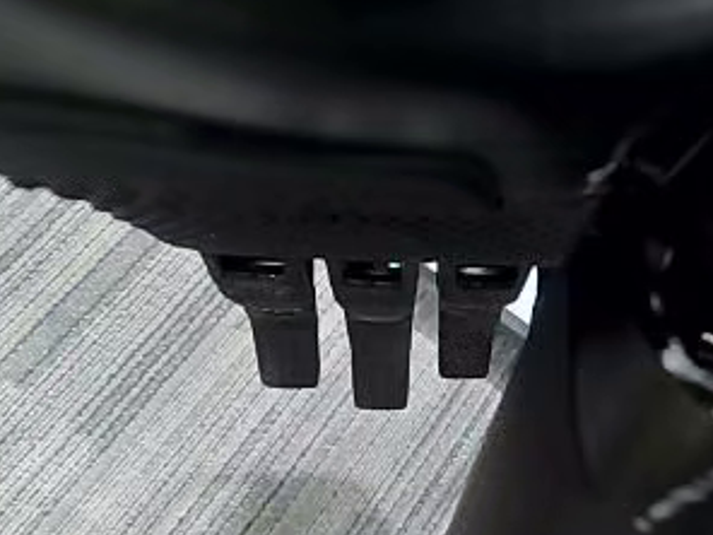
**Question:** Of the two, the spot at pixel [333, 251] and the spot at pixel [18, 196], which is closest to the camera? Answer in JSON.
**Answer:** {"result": "spot at pixel [333, 251]"}

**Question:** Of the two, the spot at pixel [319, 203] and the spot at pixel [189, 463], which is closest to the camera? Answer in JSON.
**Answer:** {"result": "spot at pixel [319, 203]"}

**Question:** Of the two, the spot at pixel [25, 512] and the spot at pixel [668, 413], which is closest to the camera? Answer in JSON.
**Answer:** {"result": "spot at pixel [668, 413]"}

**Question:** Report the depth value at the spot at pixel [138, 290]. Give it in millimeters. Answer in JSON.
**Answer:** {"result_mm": 684}

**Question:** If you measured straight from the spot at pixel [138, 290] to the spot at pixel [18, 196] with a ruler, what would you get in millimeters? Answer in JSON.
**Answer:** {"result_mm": 127}

